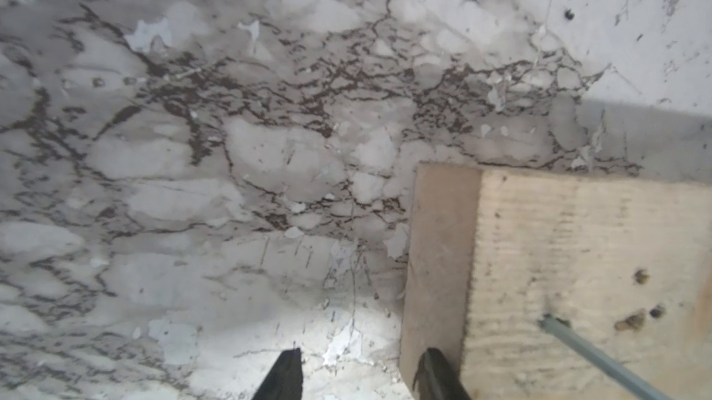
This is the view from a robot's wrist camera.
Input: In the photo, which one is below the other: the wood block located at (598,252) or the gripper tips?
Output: the gripper tips
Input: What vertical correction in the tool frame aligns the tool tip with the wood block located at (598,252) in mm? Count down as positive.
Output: -29
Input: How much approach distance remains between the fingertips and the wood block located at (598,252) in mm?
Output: 13
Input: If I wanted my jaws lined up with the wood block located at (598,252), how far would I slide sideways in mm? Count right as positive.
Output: 72
